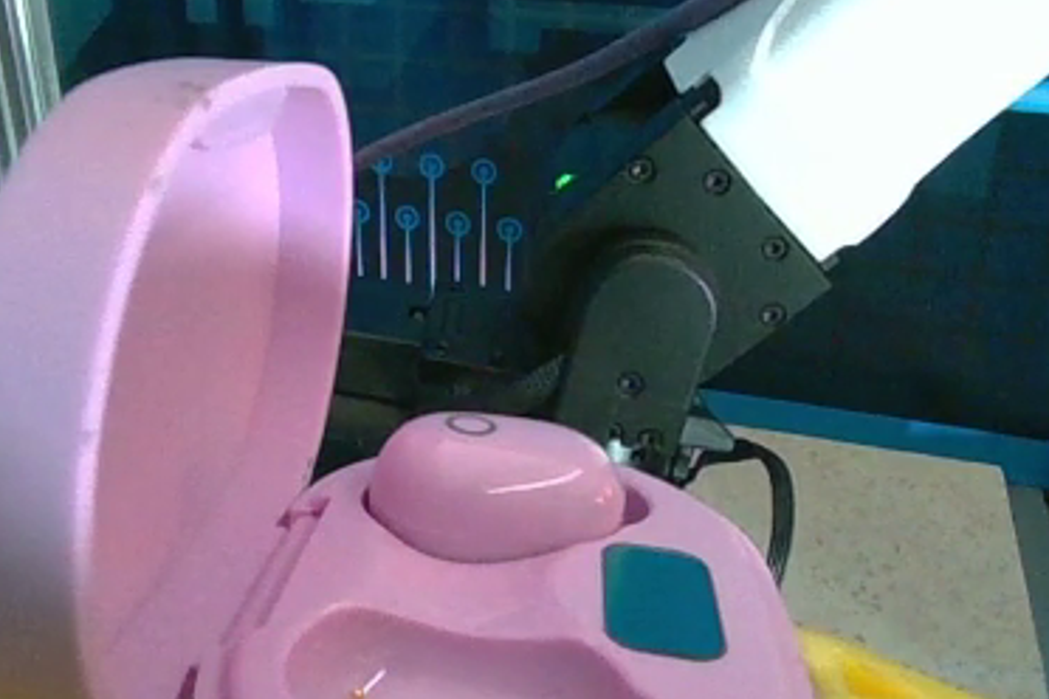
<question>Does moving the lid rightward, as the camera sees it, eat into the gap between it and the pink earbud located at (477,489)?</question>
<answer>yes</answer>
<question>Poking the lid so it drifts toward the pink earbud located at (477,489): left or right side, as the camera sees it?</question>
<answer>left</answer>
